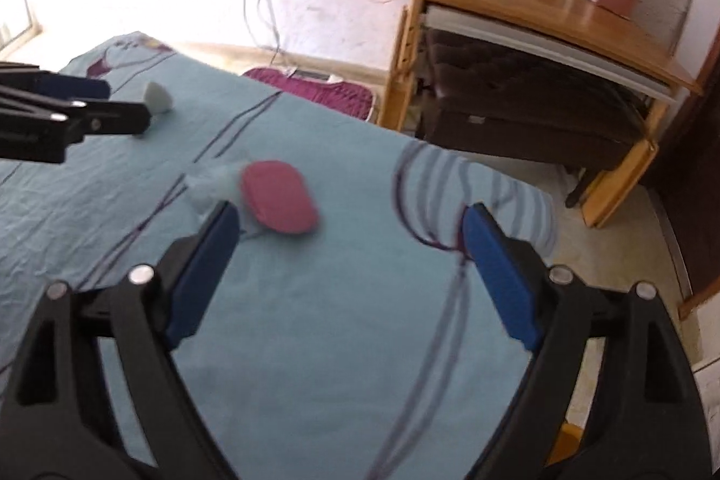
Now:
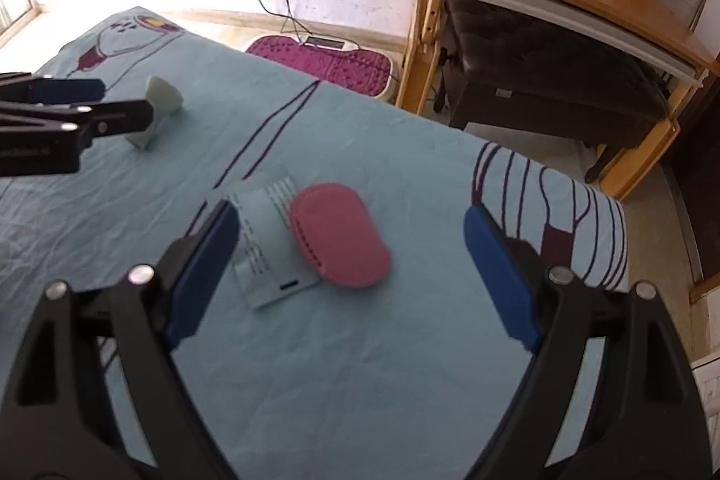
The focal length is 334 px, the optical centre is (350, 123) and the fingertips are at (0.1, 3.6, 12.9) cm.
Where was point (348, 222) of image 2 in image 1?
[287, 188]
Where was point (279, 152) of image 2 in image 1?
[243, 141]
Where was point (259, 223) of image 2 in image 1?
[220, 187]
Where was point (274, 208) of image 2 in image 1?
[233, 178]
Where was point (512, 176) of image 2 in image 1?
[436, 166]
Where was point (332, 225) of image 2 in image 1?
[274, 189]
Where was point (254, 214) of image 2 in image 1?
[217, 181]
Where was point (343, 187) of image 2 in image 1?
[286, 164]
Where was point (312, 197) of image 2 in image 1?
[260, 168]
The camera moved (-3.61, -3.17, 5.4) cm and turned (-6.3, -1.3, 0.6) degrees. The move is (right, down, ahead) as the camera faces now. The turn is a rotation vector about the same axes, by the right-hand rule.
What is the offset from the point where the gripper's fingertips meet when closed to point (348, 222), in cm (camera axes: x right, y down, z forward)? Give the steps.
Match in image 1: (287, 188)
Lens distortion: small
Corrected for the turn = (287, 188) rotated by (6.3, 1.3, -0.6) degrees = (296, 151)
Disparity in y = 151 - 222 = -71 px
Pixels from centre = 151 - 123 = 28 px
Depth = (focal length * move down - pixels from centre * move ahead) / disparity = (334 * (-3.17) - 28 * 5.4) / (-71) = (-1058.78 - 151.2) / (-71) = -1209.98 / (-71) = 17.0 cm
Right of the camera ~ -0.1 cm
Down from the camera ~ 5.2 cm
Offset = (right, down, depth) - fingertips = (-0.1, 5.2, 17.0) - (0.1, 3.6, 12.9) = (-0.2, 1.6, 4.1) cm
Is that point where the fingertips would close? no
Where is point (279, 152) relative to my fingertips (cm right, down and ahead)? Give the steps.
Match in image 1: (243, 141)
Lens distortion: small
Corrected for the turn = (243, 141) rotated by (6.3, 1.3, -0.6) degrees = (251, 105)
Disparity in y = 105 - 152 = -47 px
Pixels from centre = 105 - 123 = -18 px
Depth = (focal length * move down - pixels from centre * move ahead) / disparity = (334 * (-3.17) - (-18) * 5.4) / (-47) = (-1058.78 - (-97.2)) / (-47) = -961.58 / (-47) = 20.5 cm
Right of the camera = (x - centre x) * depth / focal length = (279 - 350) * 20.5 / 334 = -4.4 cm
Down from the camera = (y - centre y) * depth / focal length = (152 - 123) * 20.5 / 334 = 1.8 cm
Offset = (right, down, depth) - fingertips = (-4.4, 1.8, 20.5) - (0.1, 3.6, 12.9) = (-4.5, -1.8, 7.6) cm
Is that point where the fingertips would close? no
